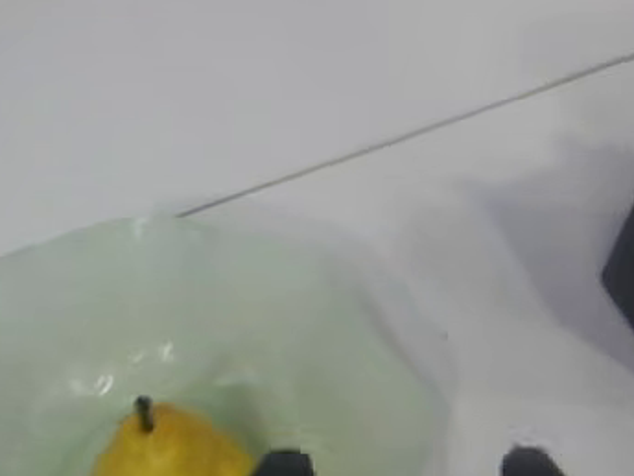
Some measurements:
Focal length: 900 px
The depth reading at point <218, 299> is 15.3 inches.
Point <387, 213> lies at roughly 17.3 inches from the camera.
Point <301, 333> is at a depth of 14.9 inches.
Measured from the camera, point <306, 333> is 14.9 inches away.
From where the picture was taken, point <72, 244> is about 14.8 inches away.
